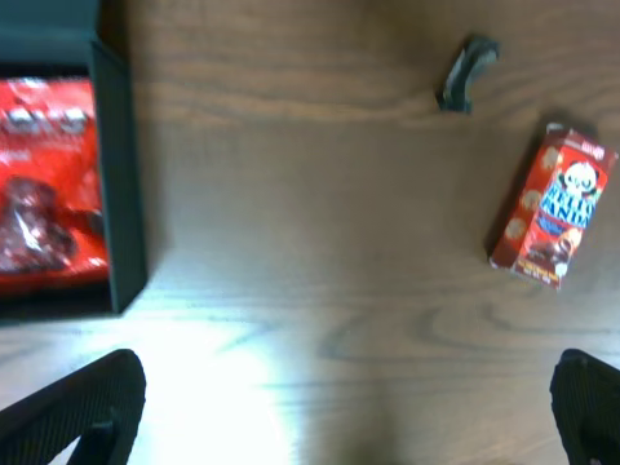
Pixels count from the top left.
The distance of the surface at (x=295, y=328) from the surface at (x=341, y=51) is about 257 millimeters.
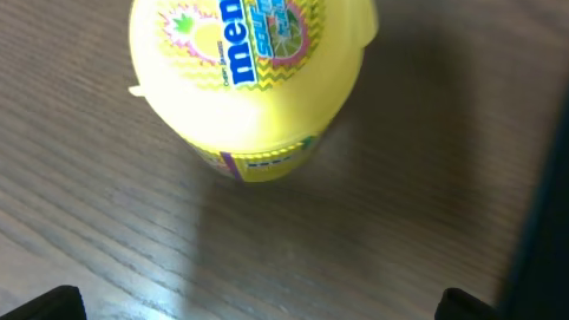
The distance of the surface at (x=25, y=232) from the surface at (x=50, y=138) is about 43 millimeters.
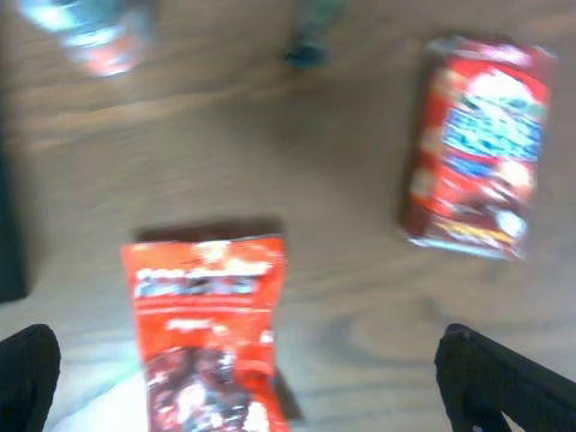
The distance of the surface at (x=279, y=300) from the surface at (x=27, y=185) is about 219 millimeters.
